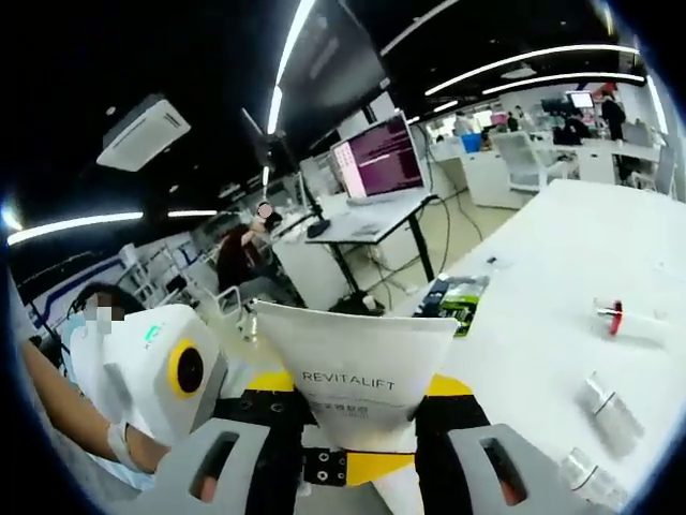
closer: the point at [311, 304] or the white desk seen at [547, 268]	the white desk seen at [547, 268]
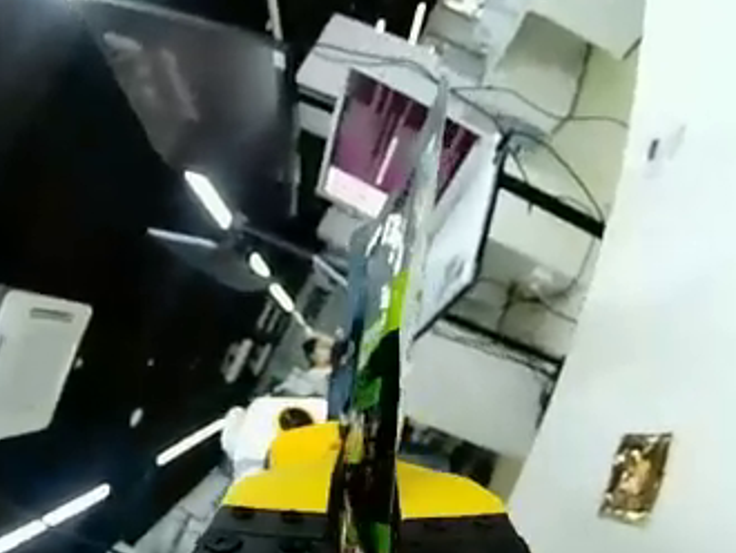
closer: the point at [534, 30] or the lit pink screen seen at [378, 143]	the lit pink screen seen at [378, 143]
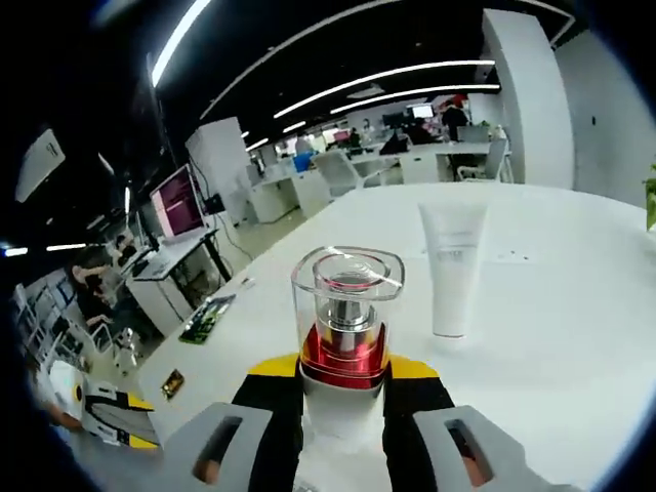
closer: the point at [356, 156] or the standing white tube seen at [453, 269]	the standing white tube seen at [453, 269]
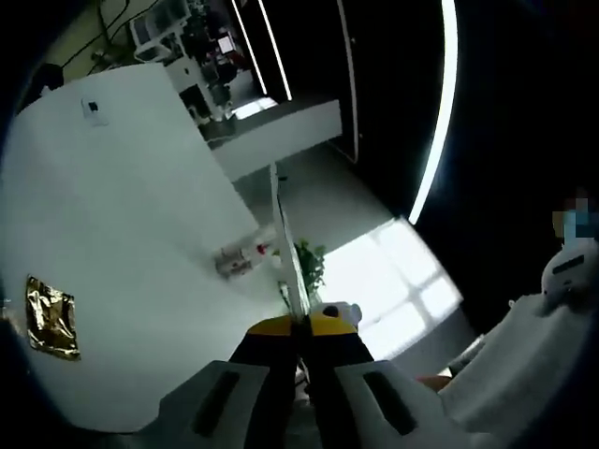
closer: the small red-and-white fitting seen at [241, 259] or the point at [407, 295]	the small red-and-white fitting seen at [241, 259]
